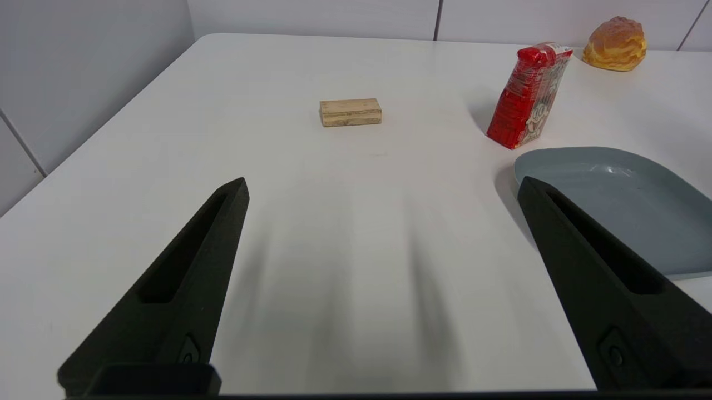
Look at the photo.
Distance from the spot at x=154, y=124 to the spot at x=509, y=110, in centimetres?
34.7 cm.
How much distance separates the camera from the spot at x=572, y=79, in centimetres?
48.1 cm.
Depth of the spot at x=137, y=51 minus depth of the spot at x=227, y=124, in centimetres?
7.4 cm.
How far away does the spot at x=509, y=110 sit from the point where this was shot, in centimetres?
33.0 cm.
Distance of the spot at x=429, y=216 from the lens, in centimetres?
26.9 cm.
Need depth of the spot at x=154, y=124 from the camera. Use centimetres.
36.0 cm.
